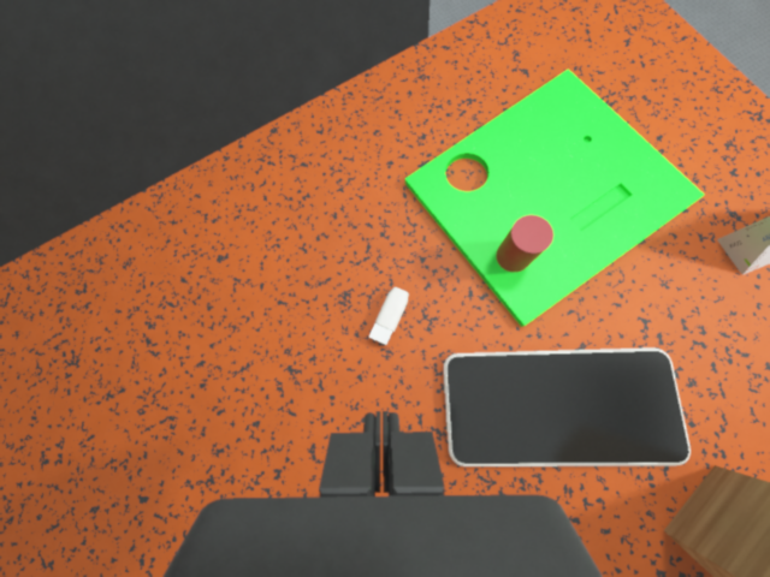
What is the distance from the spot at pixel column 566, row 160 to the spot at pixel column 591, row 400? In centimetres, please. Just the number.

18.6

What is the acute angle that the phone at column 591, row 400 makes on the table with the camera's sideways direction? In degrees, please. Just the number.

1

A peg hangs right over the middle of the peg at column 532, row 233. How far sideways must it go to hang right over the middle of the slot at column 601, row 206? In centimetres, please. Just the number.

7.9

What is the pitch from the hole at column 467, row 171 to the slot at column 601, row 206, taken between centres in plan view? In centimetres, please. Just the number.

10.7

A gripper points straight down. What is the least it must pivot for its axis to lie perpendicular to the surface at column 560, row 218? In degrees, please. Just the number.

0

